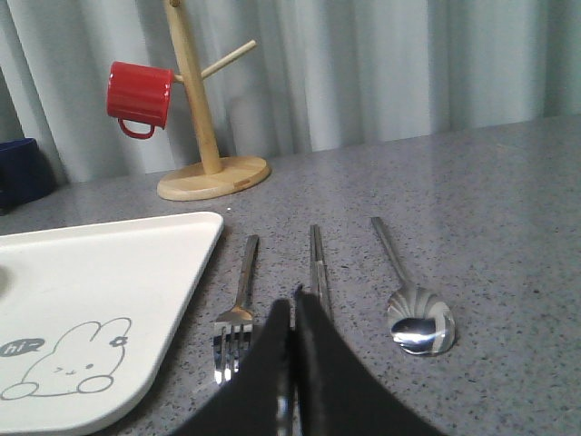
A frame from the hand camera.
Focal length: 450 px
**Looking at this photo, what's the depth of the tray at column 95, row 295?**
13.9 inches

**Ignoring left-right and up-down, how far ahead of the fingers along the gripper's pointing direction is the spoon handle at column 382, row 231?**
10.0 inches

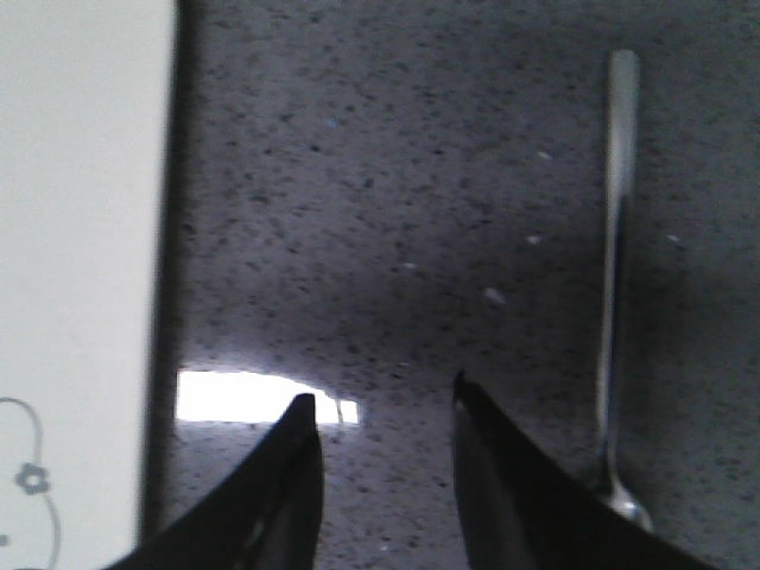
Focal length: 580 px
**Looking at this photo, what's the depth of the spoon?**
7.8 inches

